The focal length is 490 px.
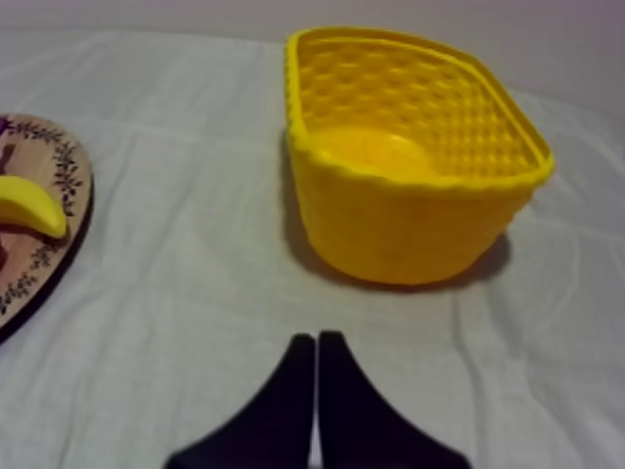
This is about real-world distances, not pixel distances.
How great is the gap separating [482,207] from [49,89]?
47.8 centimetres

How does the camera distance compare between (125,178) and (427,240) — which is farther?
(125,178)

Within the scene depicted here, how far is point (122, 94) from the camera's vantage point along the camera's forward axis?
0.48 m

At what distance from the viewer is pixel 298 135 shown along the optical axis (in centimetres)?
27.4

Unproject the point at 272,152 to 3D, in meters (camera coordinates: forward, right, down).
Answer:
(0.440, -0.037, -0.075)

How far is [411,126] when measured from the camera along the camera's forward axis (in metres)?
0.47

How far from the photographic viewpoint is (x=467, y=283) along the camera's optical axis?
1.174 ft

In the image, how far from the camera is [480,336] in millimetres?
324

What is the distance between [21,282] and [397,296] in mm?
265

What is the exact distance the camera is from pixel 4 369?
0.25m

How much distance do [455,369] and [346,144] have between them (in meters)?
0.24

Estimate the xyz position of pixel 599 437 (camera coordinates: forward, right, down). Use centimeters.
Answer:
(27.0, 19.6, 14.1)

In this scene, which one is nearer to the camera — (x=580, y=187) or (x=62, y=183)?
(x=62, y=183)

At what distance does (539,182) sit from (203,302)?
232 millimetres

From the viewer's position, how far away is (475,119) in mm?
404

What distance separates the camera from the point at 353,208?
0.914ft

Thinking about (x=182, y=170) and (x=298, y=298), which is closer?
(x=298, y=298)

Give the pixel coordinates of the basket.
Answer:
[407, 162]
